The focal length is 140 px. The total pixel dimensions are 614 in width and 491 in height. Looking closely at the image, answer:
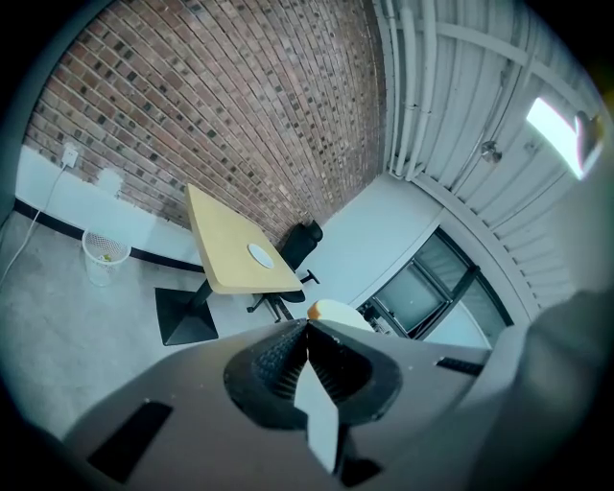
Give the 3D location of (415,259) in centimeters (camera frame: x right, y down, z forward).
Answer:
(163.1, 19.9, 187.2)

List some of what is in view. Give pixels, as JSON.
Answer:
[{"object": "bread", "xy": [339, 314]}]

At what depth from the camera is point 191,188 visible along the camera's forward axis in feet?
1.865

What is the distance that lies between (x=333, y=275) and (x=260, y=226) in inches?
44.34

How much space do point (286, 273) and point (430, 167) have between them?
250.5 centimetres

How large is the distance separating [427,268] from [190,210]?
104.98 inches

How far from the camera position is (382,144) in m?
1.583

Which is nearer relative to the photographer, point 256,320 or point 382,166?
point 256,320

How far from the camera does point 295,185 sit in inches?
51.25

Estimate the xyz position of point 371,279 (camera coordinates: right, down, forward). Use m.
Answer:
(0.827, 0.428, 1.739)

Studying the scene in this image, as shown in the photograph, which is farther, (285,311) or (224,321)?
(285,311)

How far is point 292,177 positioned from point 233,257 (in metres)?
0.994

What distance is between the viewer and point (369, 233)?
191.9cm

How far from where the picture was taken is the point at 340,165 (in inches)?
57.04

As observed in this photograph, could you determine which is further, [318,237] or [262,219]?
[318,237]

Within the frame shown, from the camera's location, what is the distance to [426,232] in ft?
5.469

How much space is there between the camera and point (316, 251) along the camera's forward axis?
2.075 m

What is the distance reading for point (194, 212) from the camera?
1.491 feet
